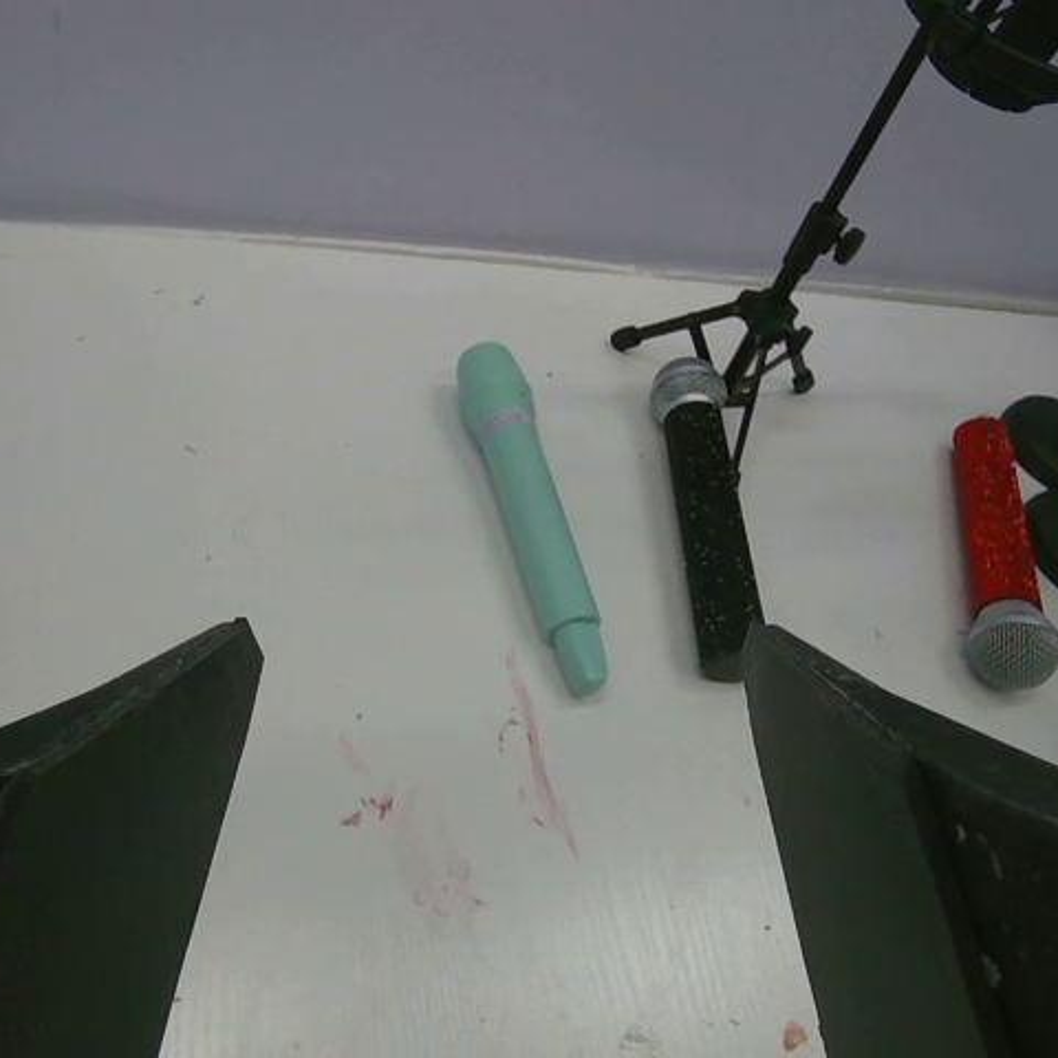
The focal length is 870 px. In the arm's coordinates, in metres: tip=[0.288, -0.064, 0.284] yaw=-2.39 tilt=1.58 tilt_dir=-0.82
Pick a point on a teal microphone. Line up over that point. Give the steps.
Teal microphone: at (497, 397)
Spot straight below the gripper: (358, 1001)
Gap right in the image ≈ 0.037 m
Gap up in the image ≈ 0.319 m
Image right, in the arm's axes = (cos(yaw), sin(yaw)) = (cos(-2.39), sin(-2.39)) = (-0.731, -0.683)
Image up, in the arm's axes = (-sin(yaw), cos(yaw)) = (0.683, -0.731)
Move = gap right × image right + gap up × image up = 0.037 × (-0.731, -0.683) + 0.319 × (0.683, -0.731) = (0.191, -0.258) m
New position = tip + move = (0.288, -0.064) + (0.191, -0.258) = (0.479, -0.322) m
Length of the move = √(0.191² + (-0.258)²) = 0.321 m
Lined up before the move (within 0.02 m)? 0.321 ≥ 0.02, so no
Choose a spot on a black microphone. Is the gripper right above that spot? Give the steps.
Black microphone: at (688, 391)
Spot straight below the gripper: (358, 1001)
Gap right in the image ≈ 0.164 m
Gap up in the image ≈ 0.359 m
Image right, in the arm's axes = (cos(yaw), sin(yaw)) = (cos(-2.39), sin(-2.39)) = (-0.731, -0.683)
Image up, in the arm's axes = (-sin(yaw), cos(yaw)) = (0.683, -0.731)
Move = gap right × image right + gap up × image up = 0.164 × (-0.731, -0.683) + 0.359 × (0.683, -0.731) = (0.125, -0.374) m
New position = tip + move = (0.288, -0.064) + (0.125, -0.374) = (0.413, -0.438) m
Length of the move = √(0.125² + (-0.374)²) = 0.394 m
Lined up (within 0.02 m)? 0.394 ≥ 0.02, so no
